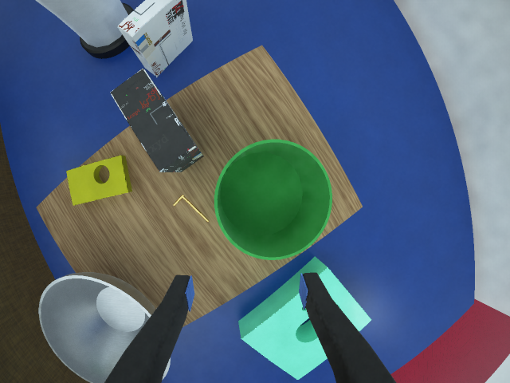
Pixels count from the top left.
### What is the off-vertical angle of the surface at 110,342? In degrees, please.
40

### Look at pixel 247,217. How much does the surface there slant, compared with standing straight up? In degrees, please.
90

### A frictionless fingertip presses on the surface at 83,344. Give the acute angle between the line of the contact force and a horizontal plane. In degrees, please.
30

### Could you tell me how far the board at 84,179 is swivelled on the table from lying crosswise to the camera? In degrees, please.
11

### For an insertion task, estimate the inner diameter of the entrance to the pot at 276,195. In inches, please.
4.4

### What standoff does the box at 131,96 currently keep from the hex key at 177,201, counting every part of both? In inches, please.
1.1

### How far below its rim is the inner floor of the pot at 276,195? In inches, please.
3.0

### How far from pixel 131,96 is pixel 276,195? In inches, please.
8.1

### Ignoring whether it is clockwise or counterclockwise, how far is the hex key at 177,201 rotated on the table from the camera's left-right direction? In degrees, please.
45

